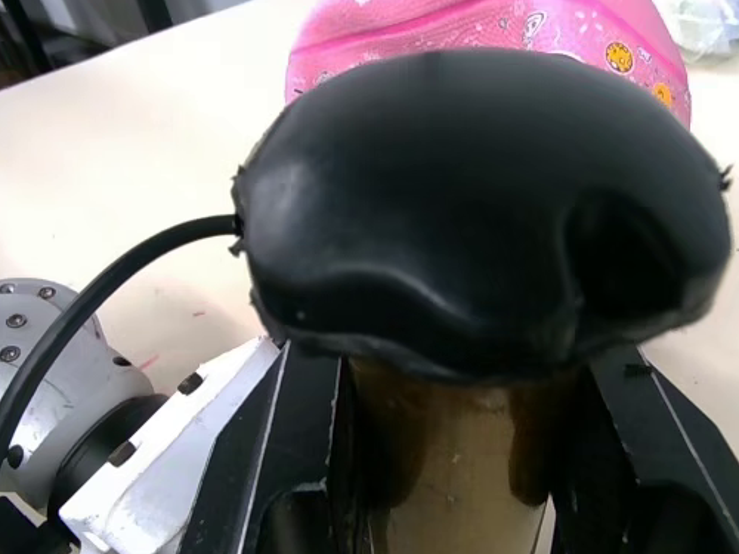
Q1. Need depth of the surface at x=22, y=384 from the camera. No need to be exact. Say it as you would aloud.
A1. fourteen centimetres

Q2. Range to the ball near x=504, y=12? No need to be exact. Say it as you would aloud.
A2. sixteen centimetres

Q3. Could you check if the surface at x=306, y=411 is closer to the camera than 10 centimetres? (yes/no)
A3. yes

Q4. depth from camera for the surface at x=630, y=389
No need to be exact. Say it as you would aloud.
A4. seven centimetres

